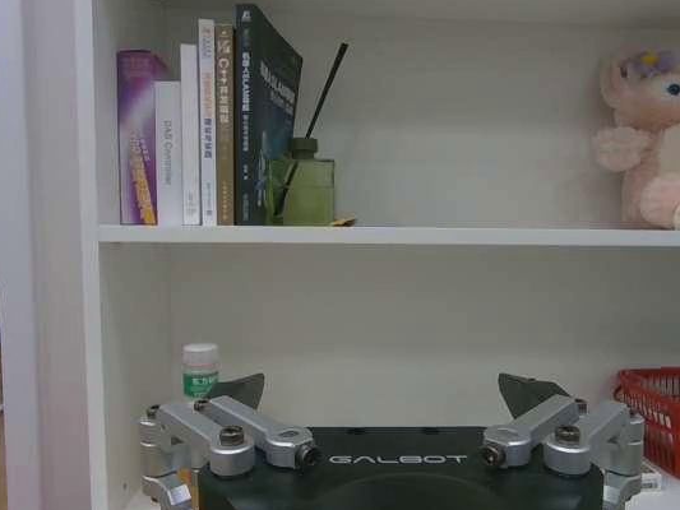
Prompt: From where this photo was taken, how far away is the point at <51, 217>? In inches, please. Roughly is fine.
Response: 31 in

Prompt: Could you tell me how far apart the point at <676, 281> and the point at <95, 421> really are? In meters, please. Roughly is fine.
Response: 0.88 m

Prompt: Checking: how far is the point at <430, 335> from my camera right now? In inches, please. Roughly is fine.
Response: 32 in

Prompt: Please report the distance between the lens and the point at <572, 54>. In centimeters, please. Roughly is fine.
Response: 79 cm

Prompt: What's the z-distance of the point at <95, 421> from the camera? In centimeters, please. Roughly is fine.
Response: 55 cm

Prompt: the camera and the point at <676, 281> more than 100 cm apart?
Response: no

